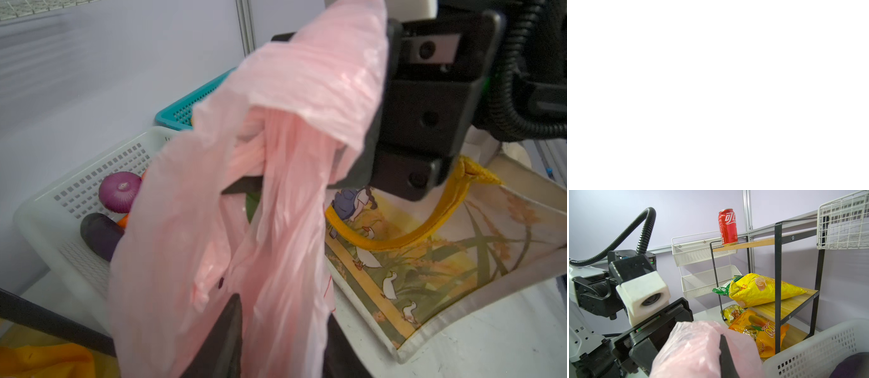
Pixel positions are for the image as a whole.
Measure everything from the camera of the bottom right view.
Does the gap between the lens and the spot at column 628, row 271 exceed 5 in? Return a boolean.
False

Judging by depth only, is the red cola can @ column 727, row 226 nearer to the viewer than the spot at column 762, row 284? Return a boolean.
False

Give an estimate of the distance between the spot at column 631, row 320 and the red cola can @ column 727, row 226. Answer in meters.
Approximately 0.372 m.

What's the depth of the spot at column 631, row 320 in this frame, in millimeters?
Approximately 118 mm.

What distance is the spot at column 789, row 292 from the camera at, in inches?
Approximately 11.2 in.

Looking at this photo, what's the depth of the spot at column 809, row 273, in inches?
Approximately 16.5 in.

